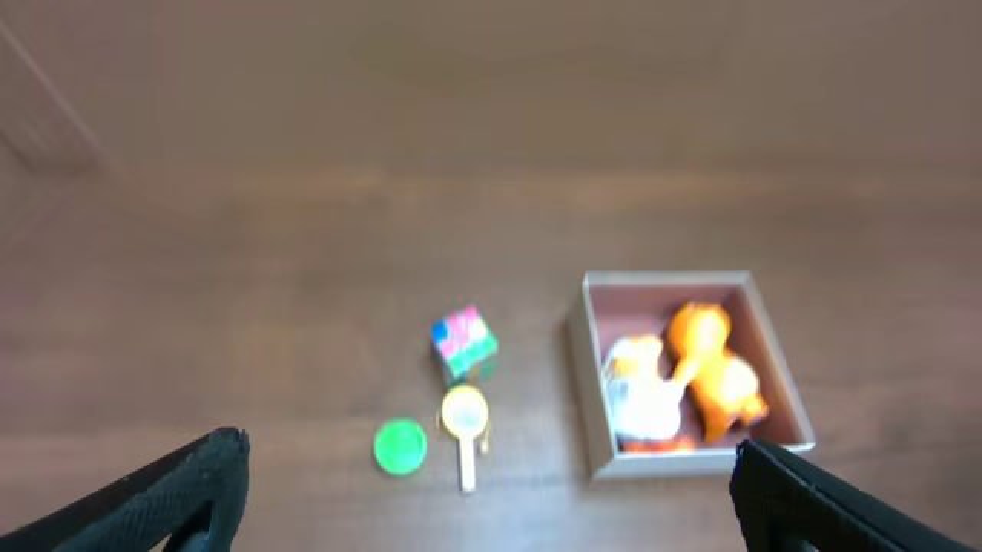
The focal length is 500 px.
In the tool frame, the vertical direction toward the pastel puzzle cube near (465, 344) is down.
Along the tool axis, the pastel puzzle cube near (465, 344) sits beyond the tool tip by 37.0cm.
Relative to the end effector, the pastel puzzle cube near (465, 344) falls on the left.
